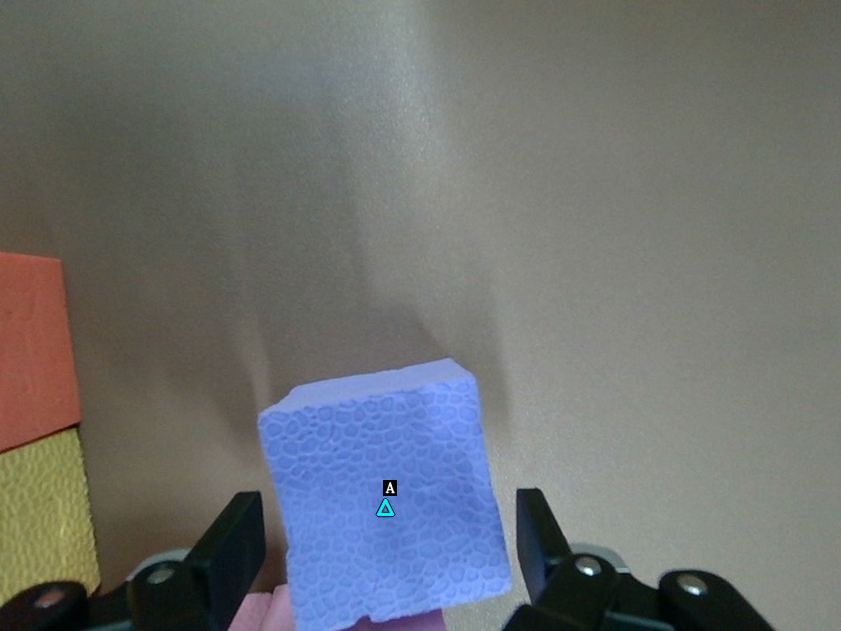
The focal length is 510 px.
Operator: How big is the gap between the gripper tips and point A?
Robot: 3.5 cm.
